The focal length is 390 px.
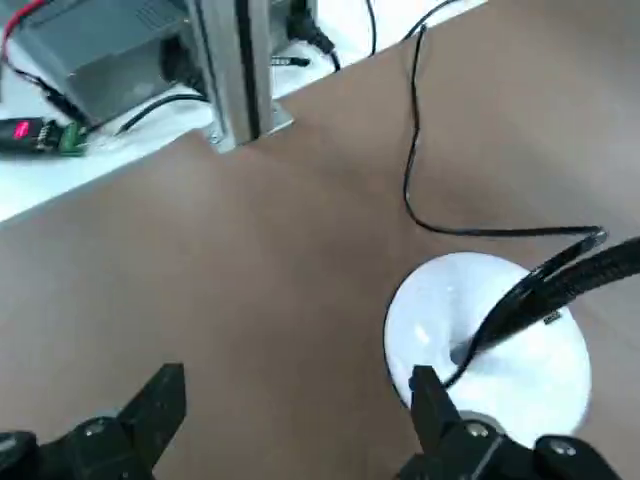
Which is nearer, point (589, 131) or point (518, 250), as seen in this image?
point (518, 250)

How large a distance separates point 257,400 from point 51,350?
137 mm

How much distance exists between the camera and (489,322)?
0.567 feet

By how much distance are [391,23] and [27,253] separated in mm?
431

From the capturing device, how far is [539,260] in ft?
1.000

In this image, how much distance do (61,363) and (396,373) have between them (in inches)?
8.39

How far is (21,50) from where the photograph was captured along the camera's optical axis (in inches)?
14.88

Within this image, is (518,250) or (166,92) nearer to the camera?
(518,250)

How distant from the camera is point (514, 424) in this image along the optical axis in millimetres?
236

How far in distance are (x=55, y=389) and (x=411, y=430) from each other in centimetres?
22.0

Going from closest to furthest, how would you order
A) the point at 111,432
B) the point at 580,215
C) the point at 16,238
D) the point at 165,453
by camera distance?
1. the point at 111,432
2. the point at 165,453
3. the point at 16,238
4. the point at 580,215

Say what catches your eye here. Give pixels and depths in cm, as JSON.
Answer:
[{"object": "metal post", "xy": [235, 71], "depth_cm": 27.3}]

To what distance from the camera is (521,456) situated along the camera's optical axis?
0.094 metres

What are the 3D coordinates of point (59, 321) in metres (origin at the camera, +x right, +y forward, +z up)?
(-0.175, 0.256, -0.051)

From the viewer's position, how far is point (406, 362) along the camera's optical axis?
250mm

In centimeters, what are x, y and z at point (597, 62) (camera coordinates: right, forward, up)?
(31.1, 43.3, 20.6)

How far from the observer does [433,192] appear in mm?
330

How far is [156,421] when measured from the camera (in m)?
0.117
